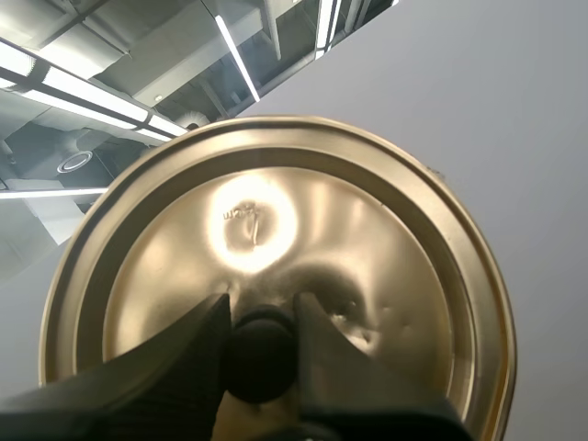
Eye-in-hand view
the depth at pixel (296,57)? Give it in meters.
2.974 meters
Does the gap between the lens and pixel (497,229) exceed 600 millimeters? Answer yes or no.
no
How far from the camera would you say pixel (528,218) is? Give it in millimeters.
369 millimeters
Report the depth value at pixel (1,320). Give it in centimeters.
38.6 centimeters
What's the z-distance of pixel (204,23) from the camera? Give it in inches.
85.4 inches
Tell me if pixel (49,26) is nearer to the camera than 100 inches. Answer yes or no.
yes
